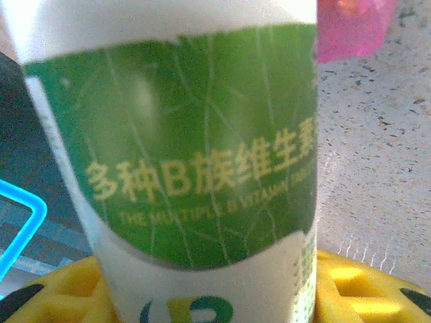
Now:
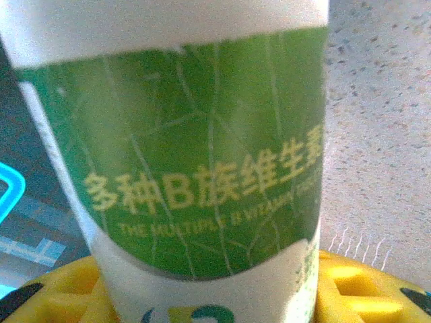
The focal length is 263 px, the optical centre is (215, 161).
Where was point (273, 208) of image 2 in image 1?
moved
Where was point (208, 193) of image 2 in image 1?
moved
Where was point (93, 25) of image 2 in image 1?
moved
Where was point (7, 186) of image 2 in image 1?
[31, 211]
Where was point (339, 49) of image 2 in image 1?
hidden
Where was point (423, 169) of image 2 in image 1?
[394, 202]
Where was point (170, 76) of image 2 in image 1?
moved
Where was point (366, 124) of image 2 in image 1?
[341, 166]
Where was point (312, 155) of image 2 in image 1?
moved
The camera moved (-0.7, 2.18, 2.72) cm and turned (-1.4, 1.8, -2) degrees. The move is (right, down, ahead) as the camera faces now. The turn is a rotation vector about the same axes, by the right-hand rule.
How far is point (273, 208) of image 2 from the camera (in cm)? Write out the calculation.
In image 1: it moved, so can't triangulate
Depth ≈ 4.6 cm
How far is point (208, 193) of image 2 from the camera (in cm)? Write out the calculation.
In image 1: it moved, so can't triangulate
Depth ≈ 4.2 cm
